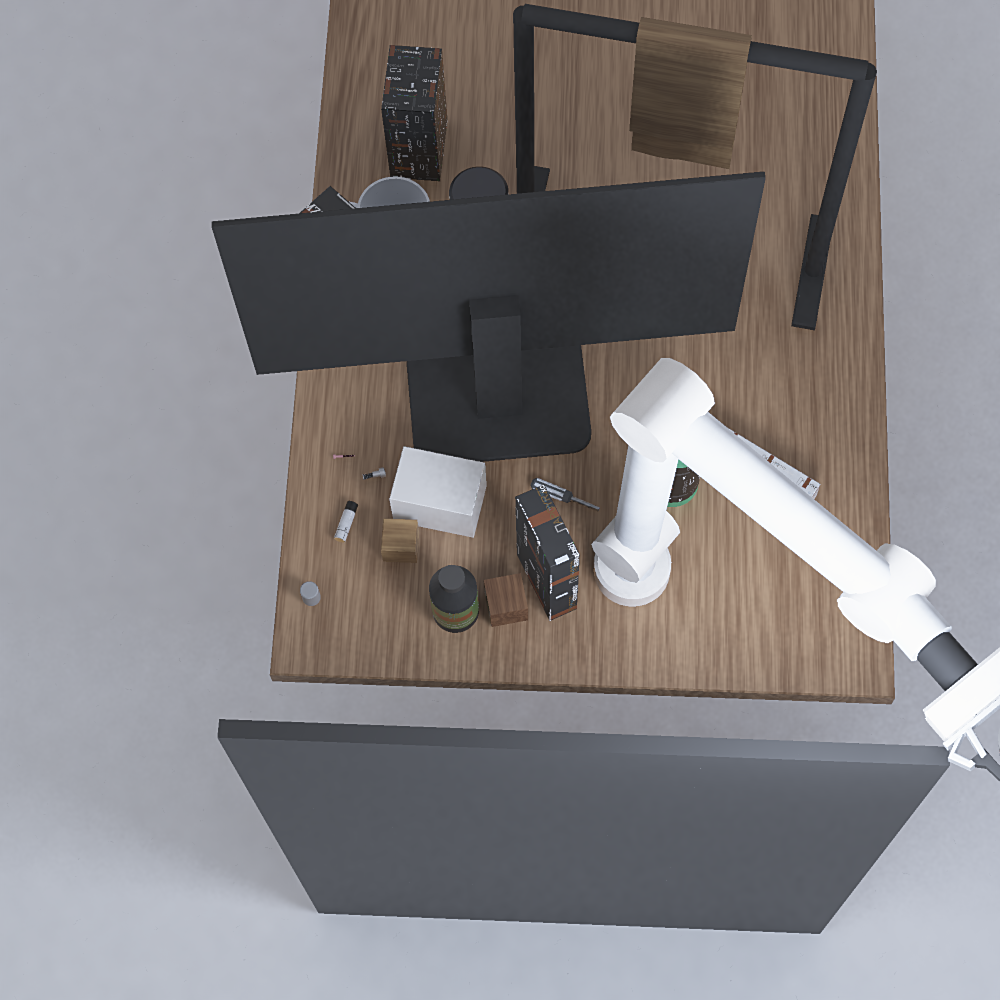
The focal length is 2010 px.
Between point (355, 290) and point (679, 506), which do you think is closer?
point (355, 290)

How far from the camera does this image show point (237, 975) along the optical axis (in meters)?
3.008

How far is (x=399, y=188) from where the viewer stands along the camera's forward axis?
253.5 cm

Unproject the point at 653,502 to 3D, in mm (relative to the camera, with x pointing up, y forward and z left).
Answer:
(-3, 2122, -162)

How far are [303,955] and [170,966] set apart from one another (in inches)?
7.87

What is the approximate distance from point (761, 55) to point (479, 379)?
19.99 inches

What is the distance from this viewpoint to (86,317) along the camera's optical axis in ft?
11.222

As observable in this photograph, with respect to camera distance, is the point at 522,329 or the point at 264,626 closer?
the point at 522,329

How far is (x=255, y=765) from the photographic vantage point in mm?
2190

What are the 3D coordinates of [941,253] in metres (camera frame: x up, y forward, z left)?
(0.422, 3.436, -0.755)

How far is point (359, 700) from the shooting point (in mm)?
3162

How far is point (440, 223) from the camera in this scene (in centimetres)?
207.8

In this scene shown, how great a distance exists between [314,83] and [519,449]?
135.9cm

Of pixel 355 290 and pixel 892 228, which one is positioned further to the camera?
pixel 892 228

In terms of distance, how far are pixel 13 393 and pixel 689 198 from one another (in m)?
1.647

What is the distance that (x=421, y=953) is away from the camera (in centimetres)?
301.5

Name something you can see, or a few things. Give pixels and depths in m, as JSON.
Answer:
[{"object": "cube", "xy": [506, 600], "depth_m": 2.356}, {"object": "box", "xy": [415, 112], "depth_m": 2.468}]

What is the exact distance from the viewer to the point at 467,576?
2.312 m
